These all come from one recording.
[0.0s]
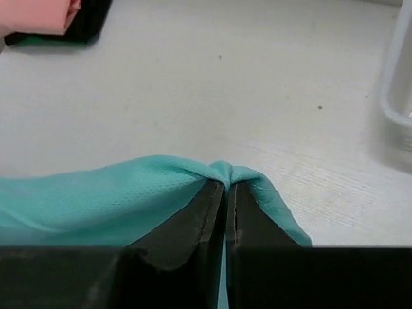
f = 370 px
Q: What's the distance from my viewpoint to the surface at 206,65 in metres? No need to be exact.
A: The estimated depth of the surface at 206,65 from the camera is 0.66 m.
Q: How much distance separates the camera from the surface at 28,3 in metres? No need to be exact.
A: The surface at 28,3 is at a depth of 0.76 m.
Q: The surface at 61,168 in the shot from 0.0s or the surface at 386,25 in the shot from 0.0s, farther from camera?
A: Checking the surface at 61,168 in the shot from 0.0s against the surface at 386,25 in the shot from 0.0s, the farther from the camera turns out to be the surface at 61,168 in the shot from 0.0s.
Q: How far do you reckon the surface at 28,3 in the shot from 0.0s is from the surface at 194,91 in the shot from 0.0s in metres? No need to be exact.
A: Straight-line distance, the surface at 28,3 in the shot from 0.0s to the surface at 194,91 in the shot from 0.0s: 0.40 m.
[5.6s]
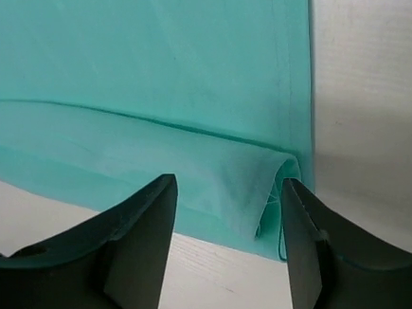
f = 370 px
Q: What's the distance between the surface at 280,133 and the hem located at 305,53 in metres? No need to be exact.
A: The distance separating the surface at 280,133 and the hem located at 305,53 is roughly 0.04 m.
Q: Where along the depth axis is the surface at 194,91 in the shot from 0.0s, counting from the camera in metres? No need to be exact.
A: The image puts the surface at 194,91 in the shot from 0.0s at a depth of 0.65 m.
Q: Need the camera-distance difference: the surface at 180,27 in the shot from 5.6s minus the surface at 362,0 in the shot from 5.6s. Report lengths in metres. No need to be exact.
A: The distance from the camera to the surface at 180,27 in the shot from 5.6s exceeds that to the surface at 362,0 in the shot from 5.6s by 0.06 m.
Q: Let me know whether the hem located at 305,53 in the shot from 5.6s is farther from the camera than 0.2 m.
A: No.
